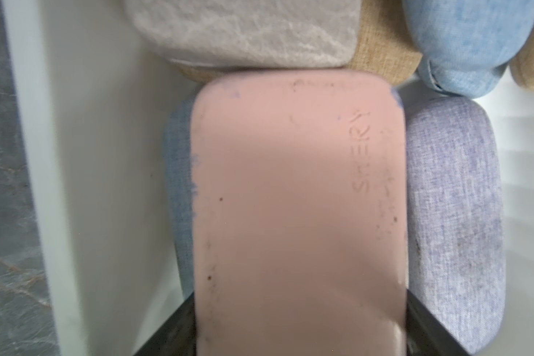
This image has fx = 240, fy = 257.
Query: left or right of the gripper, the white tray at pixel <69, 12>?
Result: left
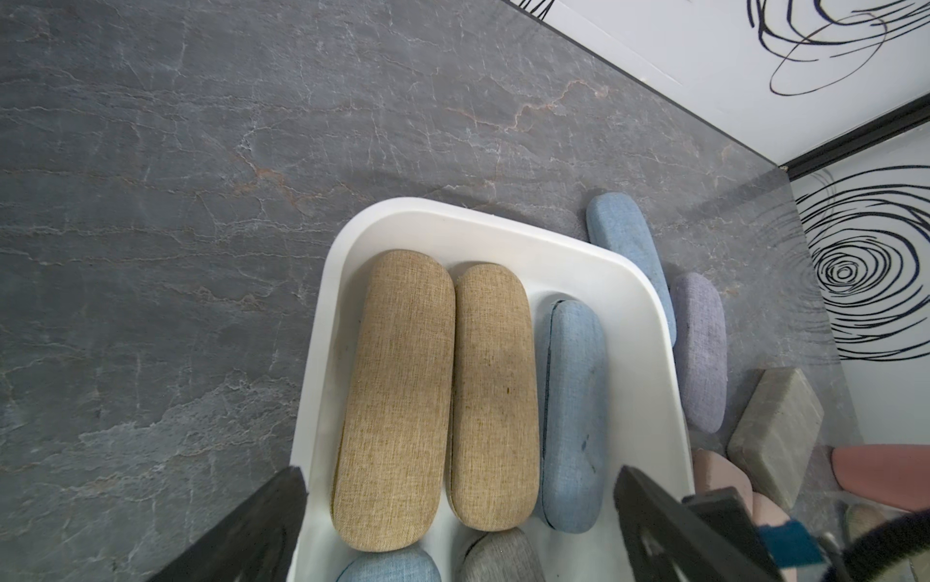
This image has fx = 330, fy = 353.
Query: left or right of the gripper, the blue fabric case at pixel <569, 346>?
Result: right
